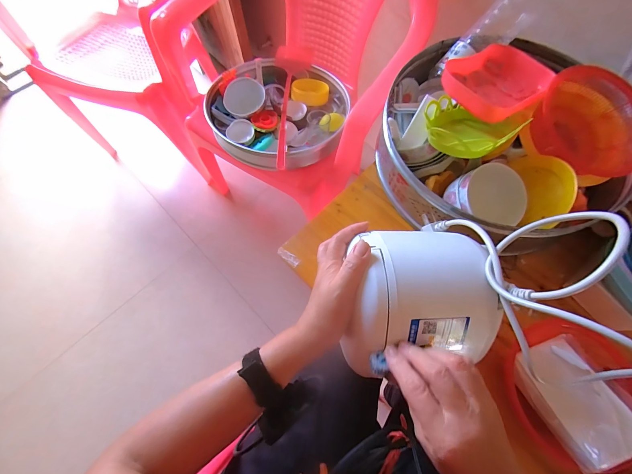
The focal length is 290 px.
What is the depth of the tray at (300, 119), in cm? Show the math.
Edge pixels: (203, 108), (350, 108)
Actual size ≈ 36.7 cm
Size in the image = 350 - 203 = 147 px
Distance = focal length * actual size / size in the image = 290 * 36.7 / 147 = 72.4 cm
